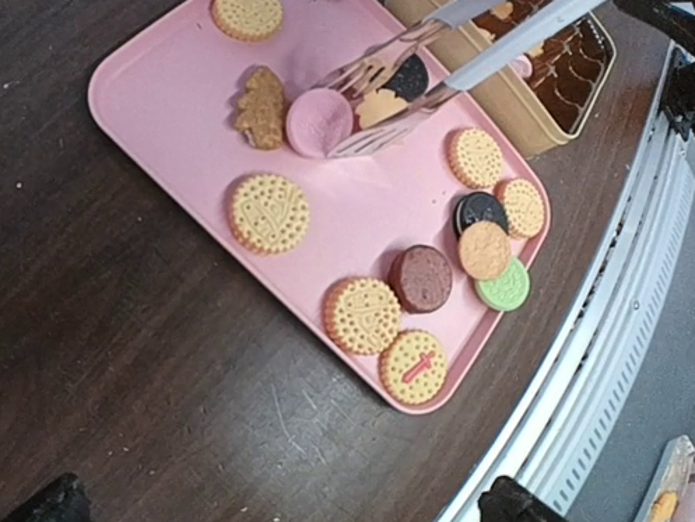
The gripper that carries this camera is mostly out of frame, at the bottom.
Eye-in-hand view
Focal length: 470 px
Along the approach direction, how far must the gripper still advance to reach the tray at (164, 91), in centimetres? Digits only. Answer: 22.8
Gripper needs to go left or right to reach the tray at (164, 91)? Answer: left
